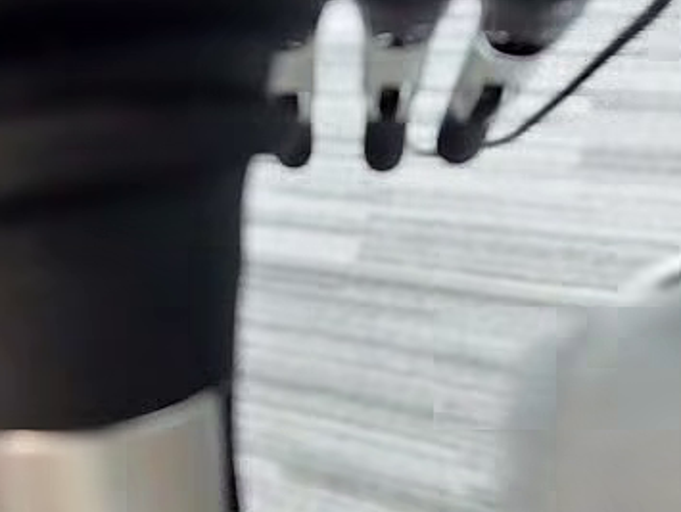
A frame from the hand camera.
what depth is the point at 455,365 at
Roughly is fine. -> 60 cm.
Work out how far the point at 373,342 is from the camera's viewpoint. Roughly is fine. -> 63 cm.
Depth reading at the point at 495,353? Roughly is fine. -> 60 cm.
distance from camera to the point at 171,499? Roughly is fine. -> 5 cm.
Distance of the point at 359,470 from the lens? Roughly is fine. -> 58 cm.
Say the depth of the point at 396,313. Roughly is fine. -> 64 cm.
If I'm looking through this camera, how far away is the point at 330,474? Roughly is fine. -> 58 cm.
